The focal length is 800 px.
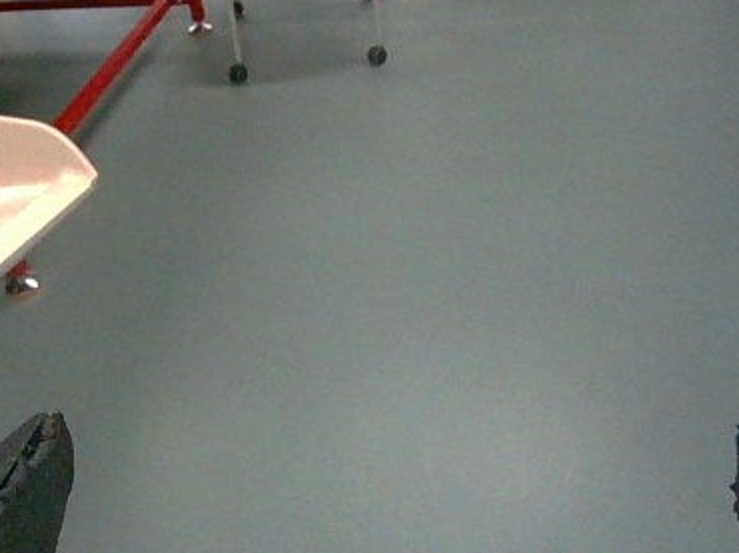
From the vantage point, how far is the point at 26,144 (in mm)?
361

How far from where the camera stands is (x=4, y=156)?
0.364m

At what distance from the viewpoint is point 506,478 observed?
4.277 feet

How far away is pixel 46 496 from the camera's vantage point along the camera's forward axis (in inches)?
3.60
